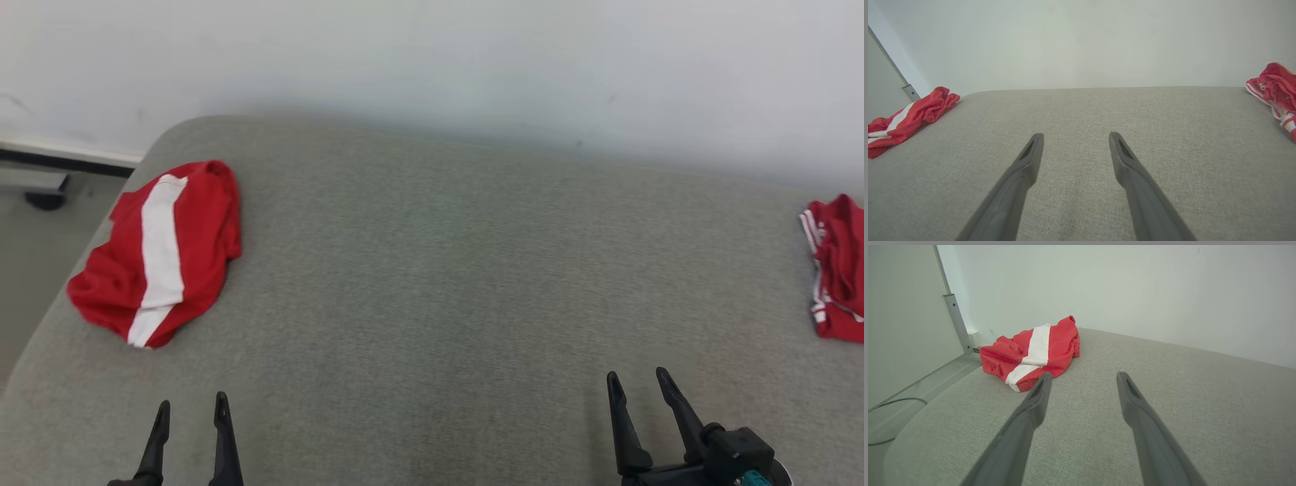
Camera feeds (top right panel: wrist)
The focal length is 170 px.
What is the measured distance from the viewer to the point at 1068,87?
0.609 meters

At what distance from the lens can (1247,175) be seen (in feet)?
0.492

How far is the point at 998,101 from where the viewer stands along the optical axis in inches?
16.71

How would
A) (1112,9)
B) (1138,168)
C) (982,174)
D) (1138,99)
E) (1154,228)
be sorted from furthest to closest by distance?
(1112,9)
(1138,99)
(982,174)
(1138,168)
(1154,228)

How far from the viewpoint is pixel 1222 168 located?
161 mm

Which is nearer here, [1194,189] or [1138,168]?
[1138,168]

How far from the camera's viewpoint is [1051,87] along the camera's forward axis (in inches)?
25.00

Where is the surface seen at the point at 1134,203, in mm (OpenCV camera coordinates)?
(23, 31, 71)

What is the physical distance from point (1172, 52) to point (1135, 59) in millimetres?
99

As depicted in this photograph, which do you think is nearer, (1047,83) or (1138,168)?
(1138,168)

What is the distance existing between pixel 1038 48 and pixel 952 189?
517mm

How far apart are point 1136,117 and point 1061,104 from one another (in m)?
0.155

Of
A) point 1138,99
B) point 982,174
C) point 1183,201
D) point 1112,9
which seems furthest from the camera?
point 1112,9

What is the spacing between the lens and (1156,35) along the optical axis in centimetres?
43.5

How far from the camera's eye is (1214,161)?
0.553ft

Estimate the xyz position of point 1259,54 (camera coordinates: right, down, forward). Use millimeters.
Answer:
(439, -195, 379)

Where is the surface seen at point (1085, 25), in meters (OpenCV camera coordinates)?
(0.008, -0.321, 0.478)

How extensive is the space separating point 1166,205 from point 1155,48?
0.500 m

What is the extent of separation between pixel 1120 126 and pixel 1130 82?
33.8 centimetres

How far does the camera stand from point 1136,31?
0.444 metres

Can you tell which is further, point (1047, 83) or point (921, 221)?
point (1047, 83)

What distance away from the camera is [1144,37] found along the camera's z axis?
0.446 meters

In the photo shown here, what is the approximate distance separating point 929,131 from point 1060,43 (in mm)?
433
